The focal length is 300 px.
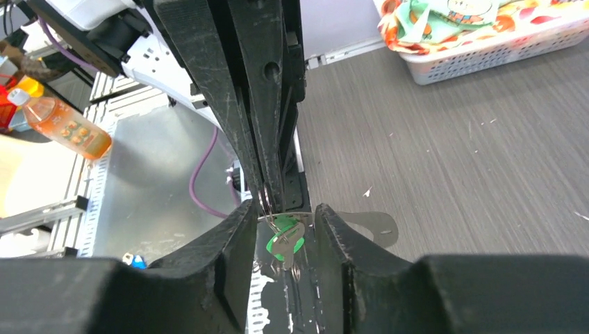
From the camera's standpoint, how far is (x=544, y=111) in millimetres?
489

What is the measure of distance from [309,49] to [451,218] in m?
0.492

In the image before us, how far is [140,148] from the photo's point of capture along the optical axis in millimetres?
710

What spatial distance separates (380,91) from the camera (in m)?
0.596

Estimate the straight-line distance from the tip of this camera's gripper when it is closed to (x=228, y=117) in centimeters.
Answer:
5.4

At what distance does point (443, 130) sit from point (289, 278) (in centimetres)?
36.6

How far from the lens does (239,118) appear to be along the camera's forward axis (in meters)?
0.154

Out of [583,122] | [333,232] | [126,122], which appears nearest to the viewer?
[333,232]

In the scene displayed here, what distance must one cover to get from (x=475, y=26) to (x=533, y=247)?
36.8 centimetres

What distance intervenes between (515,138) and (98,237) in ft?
2.637

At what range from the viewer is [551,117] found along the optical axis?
0.481 metres

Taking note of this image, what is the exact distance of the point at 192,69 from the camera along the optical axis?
0.142 metres

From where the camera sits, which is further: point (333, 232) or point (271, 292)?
point (271, 292)

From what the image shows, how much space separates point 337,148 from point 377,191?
113mm

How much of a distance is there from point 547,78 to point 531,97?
0.161ft

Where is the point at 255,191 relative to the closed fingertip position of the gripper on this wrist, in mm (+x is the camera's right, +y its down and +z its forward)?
(-17, -6, 19)

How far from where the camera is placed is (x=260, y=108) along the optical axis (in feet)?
0.498

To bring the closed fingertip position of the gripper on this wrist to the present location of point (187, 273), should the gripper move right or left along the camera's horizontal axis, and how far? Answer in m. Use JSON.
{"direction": "left", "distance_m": 0.017}

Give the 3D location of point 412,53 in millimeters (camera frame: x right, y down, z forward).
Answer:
(196, -187, 479)

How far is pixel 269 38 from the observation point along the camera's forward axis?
0.136 m

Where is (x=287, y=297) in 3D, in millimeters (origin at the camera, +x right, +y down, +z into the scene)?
(-6, 198, 469)

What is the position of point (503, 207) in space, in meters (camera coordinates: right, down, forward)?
(0.317, 0.054, 0.443)

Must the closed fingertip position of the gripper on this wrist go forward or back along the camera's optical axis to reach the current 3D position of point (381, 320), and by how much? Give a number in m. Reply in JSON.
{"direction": "back", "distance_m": 0.096}

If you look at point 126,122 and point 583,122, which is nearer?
point 583,122

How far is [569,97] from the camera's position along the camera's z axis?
48.8 centimetres

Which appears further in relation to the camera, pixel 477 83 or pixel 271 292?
pixel 477 83

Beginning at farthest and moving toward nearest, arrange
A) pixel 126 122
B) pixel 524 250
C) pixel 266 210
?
1. pixel 126 122
2. pixel 524 250
3. pixel 266 210
